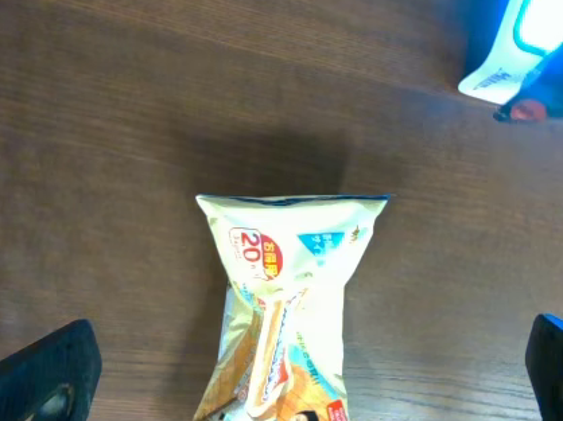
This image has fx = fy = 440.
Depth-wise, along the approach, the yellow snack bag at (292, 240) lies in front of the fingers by 170 mm.
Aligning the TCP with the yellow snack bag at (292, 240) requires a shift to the left.
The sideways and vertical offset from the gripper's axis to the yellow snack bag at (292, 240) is 15 mm left and 84 mm down.
